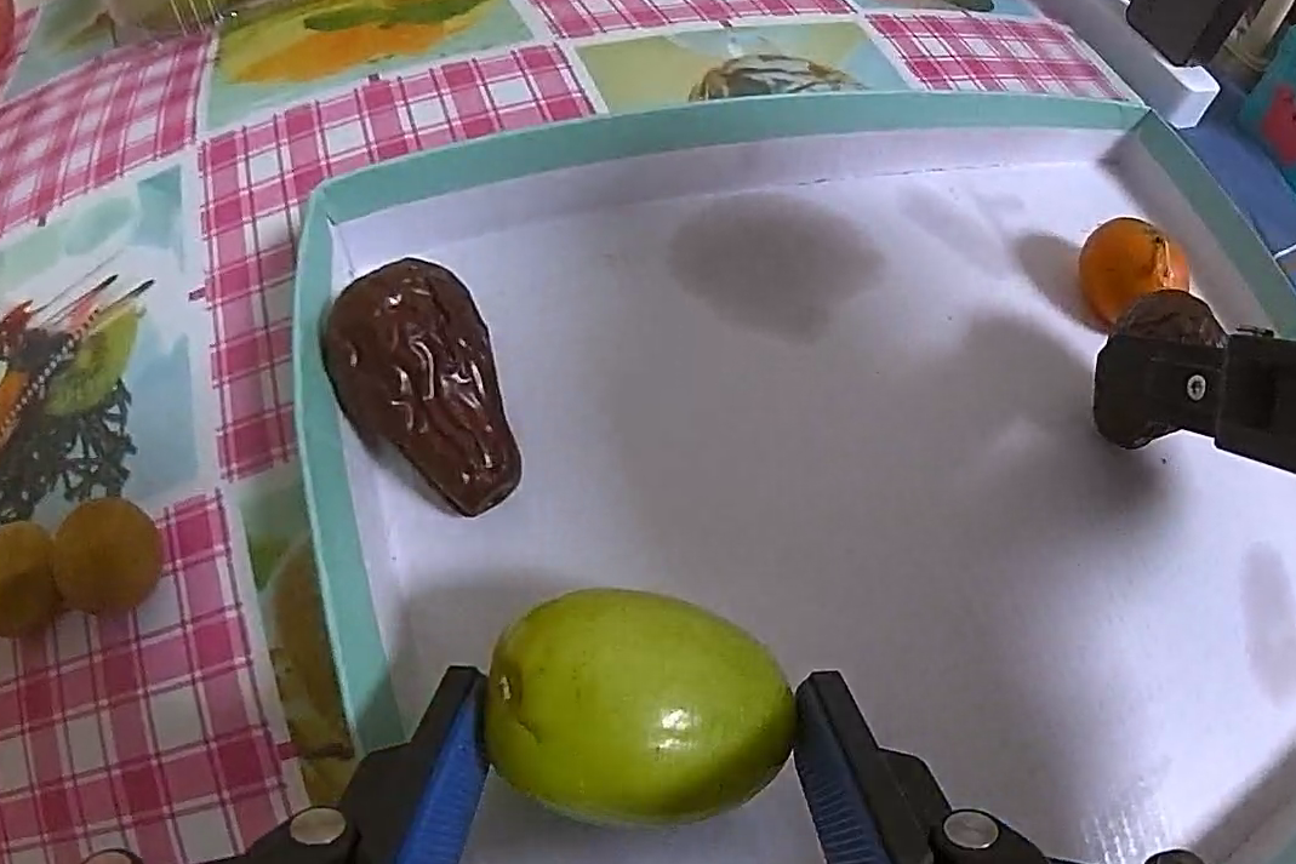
| depth at the green fruit @ <624, 704> | 9.8 cm |
| the green fruit @ <624, 704> grip opening | 4.6 cm |
| the dark wrinkled fruit @ <410, 360> depth from viewpoint | 13.8 cm |
